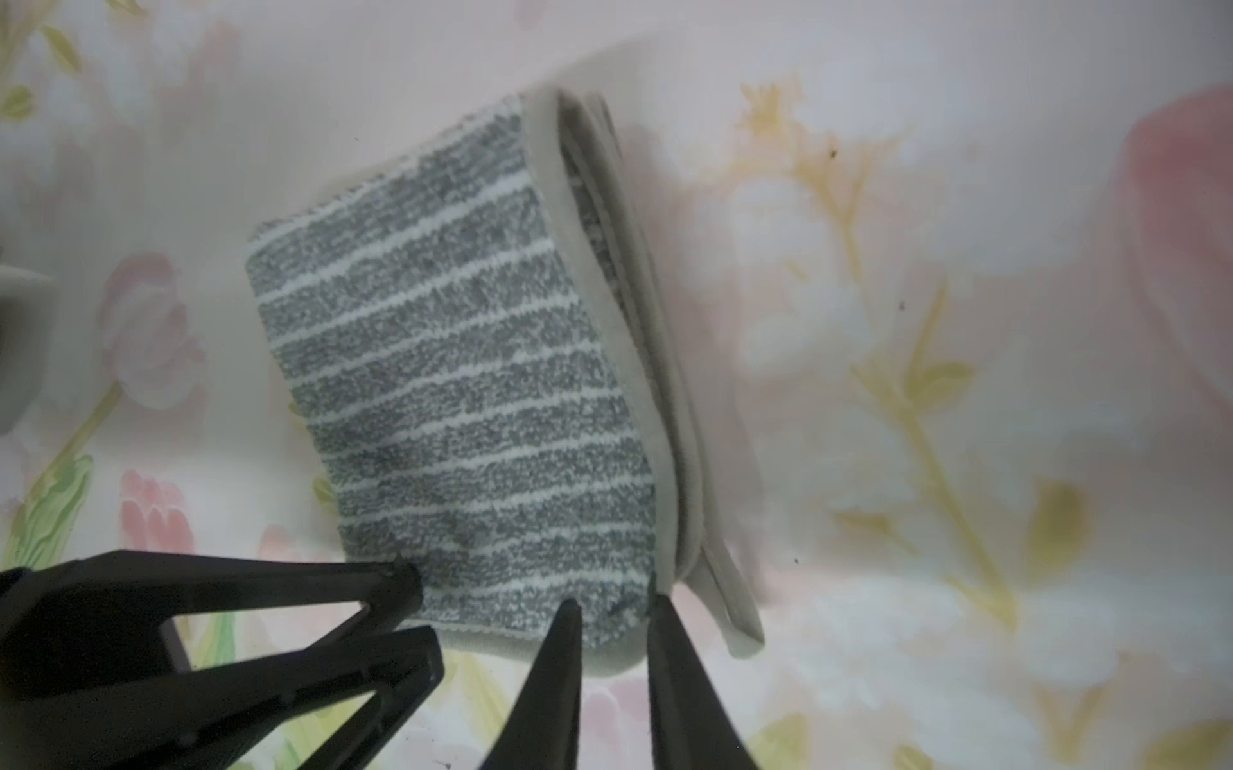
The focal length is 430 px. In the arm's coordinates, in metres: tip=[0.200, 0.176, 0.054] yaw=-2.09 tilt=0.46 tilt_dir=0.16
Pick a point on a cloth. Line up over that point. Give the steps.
Cloth: pixel (460, 298)
Spot straight below the gripper: (646, 553)
Gap right in the image: about -0.054 m
Gap up in the image: about 0.068 m
Image right, in the arm's axes = (cos(yaw), sin(yaw)) = (cos(-2.09), sin(-2.09)) = (-0.496, -0.868)
Image up, in the arm's axes = (-sin(yaw), cos(yaw)) = (0.868, -0.496)
Move = gap right * image right + gap up * image up = -0.054 * (-0.496, -0.868) + 0.068 * (0.868, -0.496) = (0.086, 0.013) m
New position = tip + move = (0.200, 0.176) + (0.086, 0.013) = (0.286, 0.189) m
Length of the move = sqrt(0.086^2 + 0.013^2) = 0.087 m
Lined up already (within 0.02 m)? 0.087 >= 0.02, so no
